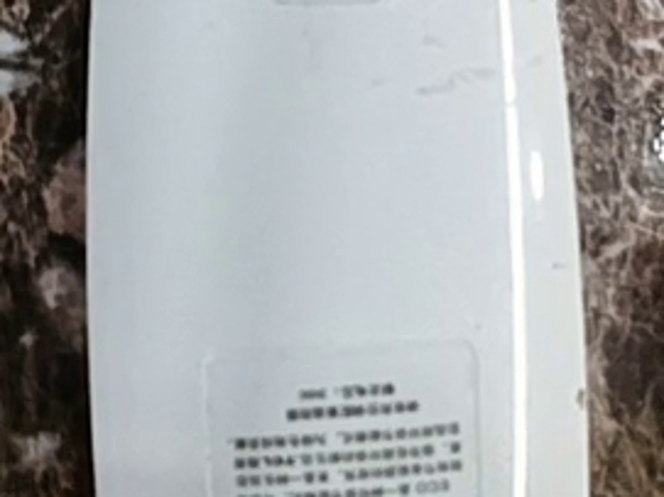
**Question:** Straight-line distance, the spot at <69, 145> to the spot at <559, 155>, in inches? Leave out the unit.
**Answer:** 2.4

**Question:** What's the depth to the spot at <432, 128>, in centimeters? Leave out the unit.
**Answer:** 9.0

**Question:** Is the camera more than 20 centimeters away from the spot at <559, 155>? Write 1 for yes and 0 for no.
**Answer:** 0

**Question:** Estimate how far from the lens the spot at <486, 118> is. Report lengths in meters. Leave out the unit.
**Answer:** 0.091

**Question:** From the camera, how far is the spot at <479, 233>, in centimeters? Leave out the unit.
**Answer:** 9.0

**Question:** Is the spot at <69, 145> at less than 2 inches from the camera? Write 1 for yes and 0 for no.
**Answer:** 0

